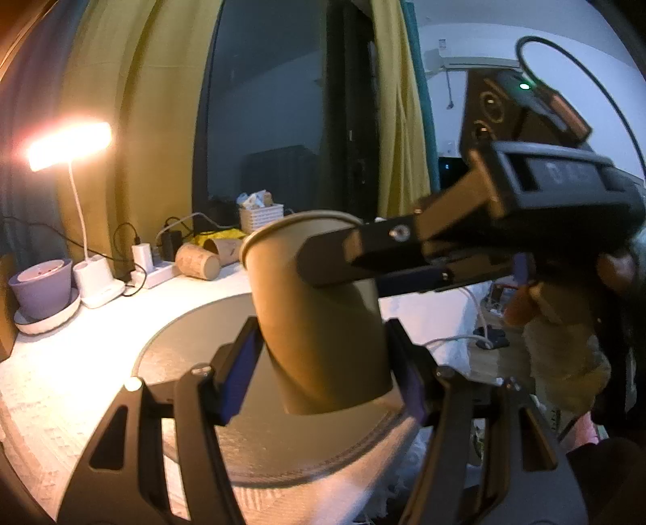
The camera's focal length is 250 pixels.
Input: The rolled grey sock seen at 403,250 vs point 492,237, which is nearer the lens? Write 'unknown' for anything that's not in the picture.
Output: unknown
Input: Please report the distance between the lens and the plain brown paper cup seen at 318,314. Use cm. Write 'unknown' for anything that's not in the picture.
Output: approx. 8.9 centimetres
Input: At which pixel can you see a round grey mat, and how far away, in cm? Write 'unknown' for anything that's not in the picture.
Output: 194,355, 23.6 centimetres
